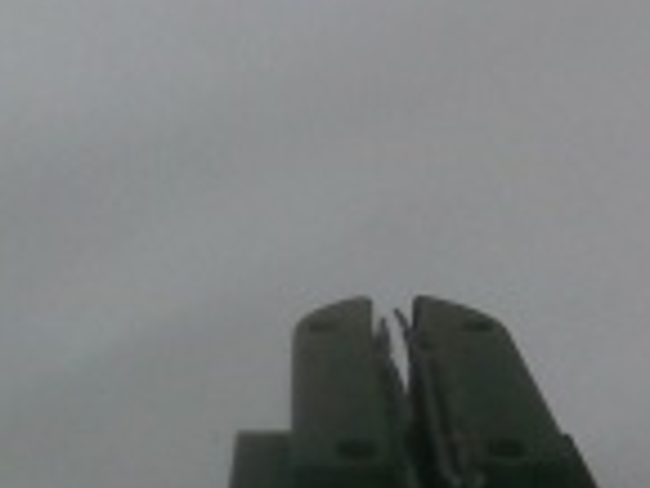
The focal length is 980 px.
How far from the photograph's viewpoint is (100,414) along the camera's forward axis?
0.16 meters

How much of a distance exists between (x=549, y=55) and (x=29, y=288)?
0.11 meters

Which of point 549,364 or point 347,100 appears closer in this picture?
point 549,364

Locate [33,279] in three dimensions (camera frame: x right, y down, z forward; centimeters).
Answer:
(-5.2, 0.7, 17.3)

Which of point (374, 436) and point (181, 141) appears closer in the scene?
point (374, 436)

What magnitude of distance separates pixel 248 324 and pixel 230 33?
0.07 meters

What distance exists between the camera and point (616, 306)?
16.6 cm

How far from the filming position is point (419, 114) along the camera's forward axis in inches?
7.48

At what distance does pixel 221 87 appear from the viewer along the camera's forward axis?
0.20 metres

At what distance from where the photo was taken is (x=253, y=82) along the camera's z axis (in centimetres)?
19.6

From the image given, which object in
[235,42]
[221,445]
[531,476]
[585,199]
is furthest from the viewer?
[235,42]

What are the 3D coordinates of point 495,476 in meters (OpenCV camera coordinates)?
(0.013, 0.017, 0.072)

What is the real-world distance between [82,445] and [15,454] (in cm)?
1.1

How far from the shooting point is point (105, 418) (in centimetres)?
15.8

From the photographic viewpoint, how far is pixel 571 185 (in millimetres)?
180

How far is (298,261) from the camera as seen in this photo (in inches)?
6.80

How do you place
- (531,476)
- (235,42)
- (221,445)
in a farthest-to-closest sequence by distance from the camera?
(235,42), (221,445), (531,476)

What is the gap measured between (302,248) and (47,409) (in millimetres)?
52

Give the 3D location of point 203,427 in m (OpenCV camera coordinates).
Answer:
(-0.020, 0.030, 0.156)

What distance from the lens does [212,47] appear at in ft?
0.66

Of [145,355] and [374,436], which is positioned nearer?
[374,436]

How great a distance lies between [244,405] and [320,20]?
0.09 meters
